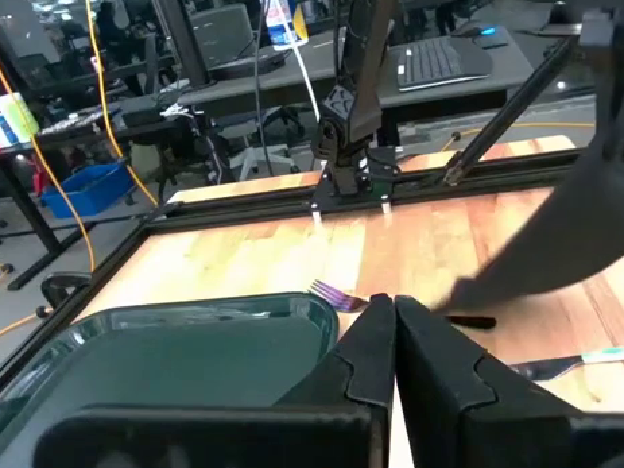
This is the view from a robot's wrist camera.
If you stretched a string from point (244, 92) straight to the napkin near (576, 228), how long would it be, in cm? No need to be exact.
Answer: 87 centimetres
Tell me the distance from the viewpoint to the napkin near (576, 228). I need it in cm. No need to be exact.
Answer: 33 centimetres
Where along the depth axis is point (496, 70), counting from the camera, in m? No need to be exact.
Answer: 0.96 metres
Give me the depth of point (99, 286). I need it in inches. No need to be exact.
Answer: 26 inches
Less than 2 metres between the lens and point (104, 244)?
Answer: no
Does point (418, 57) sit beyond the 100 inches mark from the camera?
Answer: no
